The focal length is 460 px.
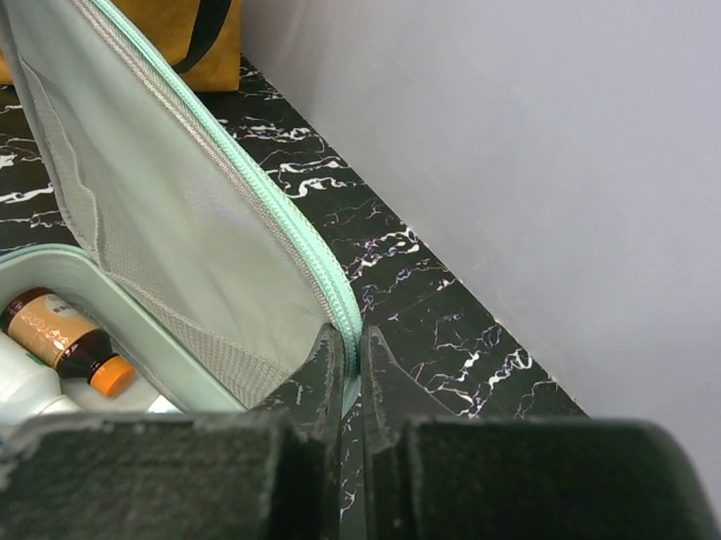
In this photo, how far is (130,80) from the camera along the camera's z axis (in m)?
0.18

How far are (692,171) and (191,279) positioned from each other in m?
0.42

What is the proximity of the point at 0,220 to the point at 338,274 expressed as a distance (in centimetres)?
45.1

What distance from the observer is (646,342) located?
472mm

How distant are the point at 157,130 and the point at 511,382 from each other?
0.47 meters

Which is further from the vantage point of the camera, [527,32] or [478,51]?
[478,51]

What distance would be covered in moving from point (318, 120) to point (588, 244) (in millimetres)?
430

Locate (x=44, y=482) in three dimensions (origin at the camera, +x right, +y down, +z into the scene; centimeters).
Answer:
(-2.2, 1.5, 3.1)

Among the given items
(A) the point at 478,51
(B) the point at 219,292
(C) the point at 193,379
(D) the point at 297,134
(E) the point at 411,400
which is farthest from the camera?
(D) the point at 297,134

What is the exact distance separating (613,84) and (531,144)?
93 millimetres

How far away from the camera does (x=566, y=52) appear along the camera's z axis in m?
0.44

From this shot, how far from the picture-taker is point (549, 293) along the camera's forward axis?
0.53 meters

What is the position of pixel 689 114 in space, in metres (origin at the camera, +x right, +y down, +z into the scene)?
(0.276, -0.131, 0.386)

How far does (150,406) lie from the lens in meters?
0.36

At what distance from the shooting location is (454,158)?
0.56m

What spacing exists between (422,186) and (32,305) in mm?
446

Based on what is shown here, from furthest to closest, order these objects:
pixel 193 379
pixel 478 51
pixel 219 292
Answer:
pixel 478 51, pixel 193 379, pixel 219 292

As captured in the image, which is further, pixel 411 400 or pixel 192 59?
pixel 192 59

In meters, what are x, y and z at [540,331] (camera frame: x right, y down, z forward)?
(0.217, 0.074, 0.556)

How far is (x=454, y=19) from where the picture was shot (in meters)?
0.50

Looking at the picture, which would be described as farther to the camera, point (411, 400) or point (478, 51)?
point (478, 51)

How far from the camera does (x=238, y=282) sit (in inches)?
7.67

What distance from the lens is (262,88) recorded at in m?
0.74
